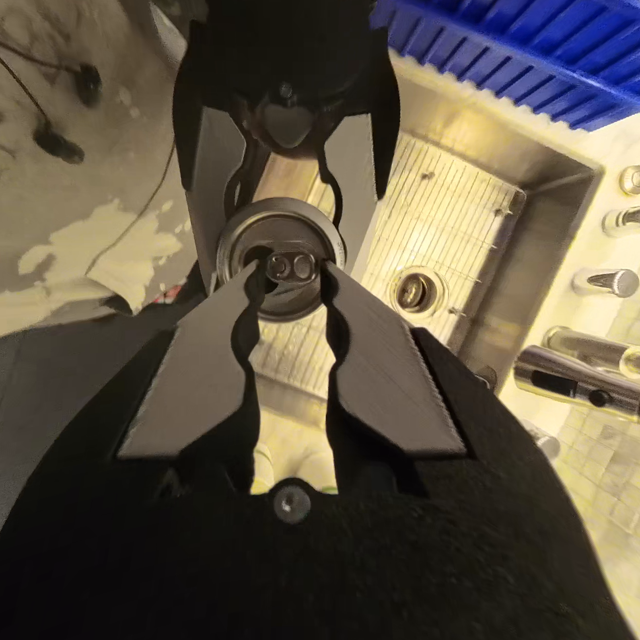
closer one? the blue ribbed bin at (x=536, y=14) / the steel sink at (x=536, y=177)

The blue ribbed bin is nearer.

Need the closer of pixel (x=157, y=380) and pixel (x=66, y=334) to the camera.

The nearer one is pixel (x=157, y=380).

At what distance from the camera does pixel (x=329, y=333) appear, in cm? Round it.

About 11 cm from the camera.

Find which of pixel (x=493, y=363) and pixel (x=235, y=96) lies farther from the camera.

Pixel (x=493, y=363) is farther.

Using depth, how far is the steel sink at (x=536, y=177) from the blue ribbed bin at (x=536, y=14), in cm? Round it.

Estimated: 34 cm.

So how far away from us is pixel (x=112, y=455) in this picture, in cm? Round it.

Roughly 6 cm.

